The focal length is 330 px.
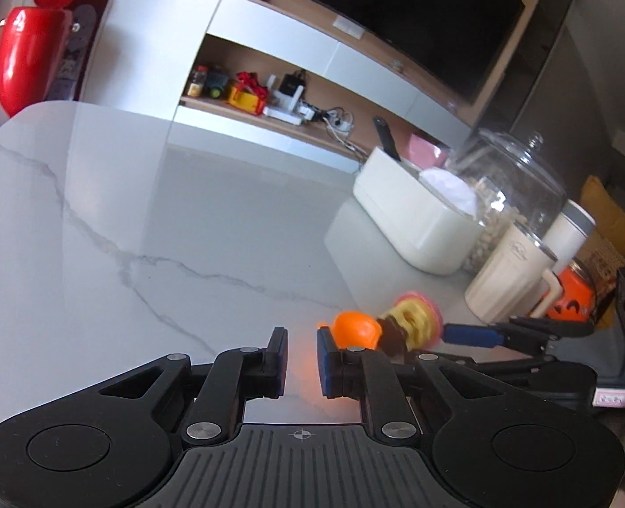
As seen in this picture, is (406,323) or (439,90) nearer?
(406,323)

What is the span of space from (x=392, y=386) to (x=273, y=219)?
30.9 centimetres

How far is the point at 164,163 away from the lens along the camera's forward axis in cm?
36.0

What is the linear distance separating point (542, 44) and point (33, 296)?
2776 mm

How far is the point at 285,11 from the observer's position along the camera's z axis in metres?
1.22

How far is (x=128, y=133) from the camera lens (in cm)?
38.4

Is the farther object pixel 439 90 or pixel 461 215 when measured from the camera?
pixel 439 90

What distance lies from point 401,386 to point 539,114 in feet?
8.79

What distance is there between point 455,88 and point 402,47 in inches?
18.58

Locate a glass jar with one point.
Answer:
[517,188]

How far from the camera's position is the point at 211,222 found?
12.10 inches

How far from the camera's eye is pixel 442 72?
5.345ft

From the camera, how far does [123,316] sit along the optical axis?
179 millimetres

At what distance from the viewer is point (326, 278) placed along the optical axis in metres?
0.32

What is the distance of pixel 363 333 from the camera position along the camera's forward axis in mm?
223

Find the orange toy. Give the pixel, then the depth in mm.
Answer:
(355, 329), 225 mm

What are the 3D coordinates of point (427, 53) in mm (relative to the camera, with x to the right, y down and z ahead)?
(646, -1106, 1522)

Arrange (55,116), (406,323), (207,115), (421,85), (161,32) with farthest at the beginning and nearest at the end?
1. (421,85)
2. (207,115)
3. (161,32)
4. (55,116)
5. (406,323)

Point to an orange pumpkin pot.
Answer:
(574, 298)

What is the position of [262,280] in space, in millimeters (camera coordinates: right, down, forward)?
(-42, 22, 274)
